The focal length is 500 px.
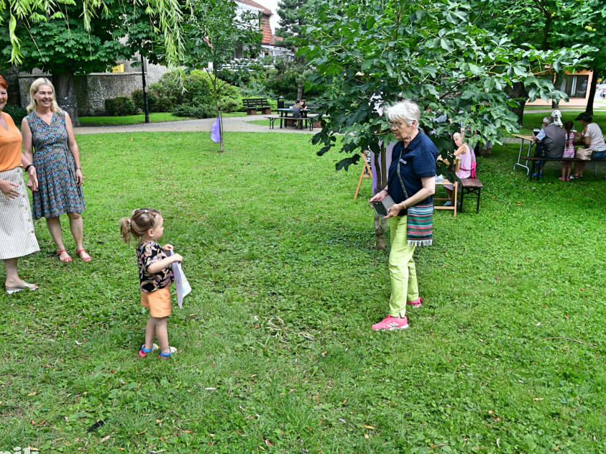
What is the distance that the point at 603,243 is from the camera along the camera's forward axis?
23.2ft

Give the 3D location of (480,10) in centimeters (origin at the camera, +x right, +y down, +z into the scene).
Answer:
(277, -338, 802)

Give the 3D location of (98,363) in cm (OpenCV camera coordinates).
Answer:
(-162, 108, 389)

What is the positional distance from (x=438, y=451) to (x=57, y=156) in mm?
4551

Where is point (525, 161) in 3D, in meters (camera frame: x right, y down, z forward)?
(5.34, -1.58, 12.36)

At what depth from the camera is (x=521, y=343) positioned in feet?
14.6

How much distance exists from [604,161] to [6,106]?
20.9 m

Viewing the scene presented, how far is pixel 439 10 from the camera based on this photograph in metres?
5.48

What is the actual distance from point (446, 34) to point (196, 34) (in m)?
8.37

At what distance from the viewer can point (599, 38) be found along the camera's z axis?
10202mm

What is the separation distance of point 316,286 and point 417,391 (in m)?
1.97

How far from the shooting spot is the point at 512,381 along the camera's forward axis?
12.8ft

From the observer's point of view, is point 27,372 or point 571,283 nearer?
point 27,372

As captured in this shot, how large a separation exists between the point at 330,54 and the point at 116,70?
22.4 m

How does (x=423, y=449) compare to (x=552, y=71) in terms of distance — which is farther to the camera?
(x=552, y=71)

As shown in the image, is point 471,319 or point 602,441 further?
point 471,319

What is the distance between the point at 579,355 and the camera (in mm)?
4251

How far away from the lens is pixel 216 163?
466 inches

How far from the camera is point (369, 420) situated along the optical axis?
3.44 meters

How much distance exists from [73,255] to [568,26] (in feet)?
33.9

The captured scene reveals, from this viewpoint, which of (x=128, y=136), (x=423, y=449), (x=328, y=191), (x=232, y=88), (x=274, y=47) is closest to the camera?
(x=423, y=449)

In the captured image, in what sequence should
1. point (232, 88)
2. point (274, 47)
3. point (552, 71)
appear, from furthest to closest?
point (274, 47)
point (232, 88)
point (552, 71)

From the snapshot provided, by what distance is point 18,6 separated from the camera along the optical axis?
9.75 feet
